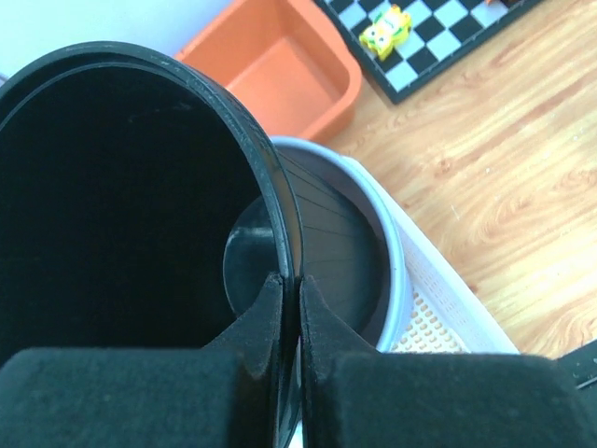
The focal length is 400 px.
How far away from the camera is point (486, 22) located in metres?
0.56

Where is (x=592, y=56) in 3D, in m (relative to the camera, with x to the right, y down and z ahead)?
(0.381, -0.217, 0.523)

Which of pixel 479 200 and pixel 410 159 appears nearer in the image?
pixel 479 200

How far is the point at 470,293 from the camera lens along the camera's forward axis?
0.42 m

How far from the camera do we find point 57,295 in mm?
222

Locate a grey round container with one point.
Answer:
(391, 273)

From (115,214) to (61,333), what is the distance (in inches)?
2.85

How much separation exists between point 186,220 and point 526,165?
0.47 metres

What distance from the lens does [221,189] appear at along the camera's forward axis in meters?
0.24

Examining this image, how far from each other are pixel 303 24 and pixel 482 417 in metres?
0.64

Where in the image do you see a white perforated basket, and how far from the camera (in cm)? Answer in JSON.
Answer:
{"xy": [451, 321], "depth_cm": 51.2}

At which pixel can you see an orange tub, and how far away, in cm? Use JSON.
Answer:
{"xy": [287, 70], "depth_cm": 69.5}

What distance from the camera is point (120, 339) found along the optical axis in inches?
9.18

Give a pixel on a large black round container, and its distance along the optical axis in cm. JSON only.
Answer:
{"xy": [105, 233], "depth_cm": 23.7}

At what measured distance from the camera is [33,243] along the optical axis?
217 mm

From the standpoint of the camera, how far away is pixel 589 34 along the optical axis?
530 millimetres

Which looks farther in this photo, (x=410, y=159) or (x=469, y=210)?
(x=410, y=159)

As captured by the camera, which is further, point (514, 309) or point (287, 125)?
point (287, 125)

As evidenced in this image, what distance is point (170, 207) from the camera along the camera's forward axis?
0.802 feet

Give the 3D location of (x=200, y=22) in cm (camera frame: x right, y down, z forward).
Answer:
(-16.9, -34.5, 68.8)

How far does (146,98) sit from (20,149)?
71mm
